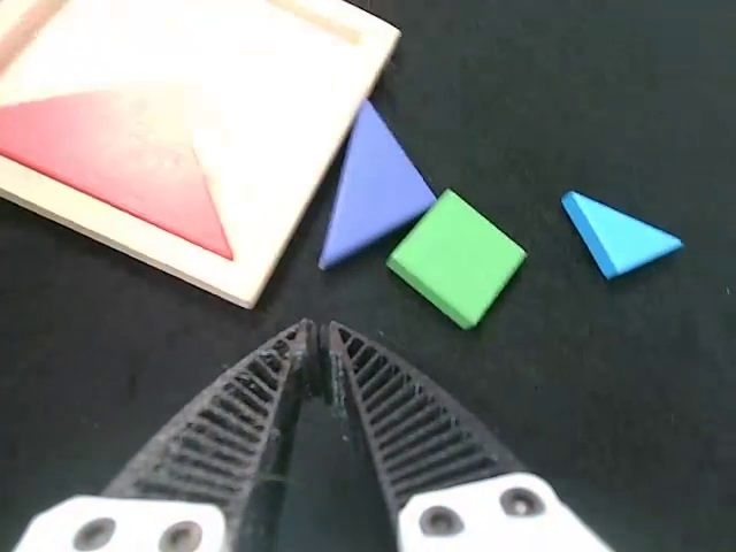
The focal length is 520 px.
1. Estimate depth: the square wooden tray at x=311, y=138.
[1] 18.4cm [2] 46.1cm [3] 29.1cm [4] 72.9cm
[1] 18.4cm
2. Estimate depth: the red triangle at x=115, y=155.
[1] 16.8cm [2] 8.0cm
[1] 16.8cm
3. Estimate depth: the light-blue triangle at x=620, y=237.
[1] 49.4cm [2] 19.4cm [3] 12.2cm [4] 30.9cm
[2] 19.4cm
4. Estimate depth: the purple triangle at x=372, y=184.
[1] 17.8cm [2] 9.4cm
[1] 17.8cm
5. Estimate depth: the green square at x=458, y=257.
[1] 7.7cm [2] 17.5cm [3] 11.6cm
[2] 17.5cm
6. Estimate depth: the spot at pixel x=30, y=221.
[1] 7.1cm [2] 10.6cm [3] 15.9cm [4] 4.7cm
[3] 15.9cm
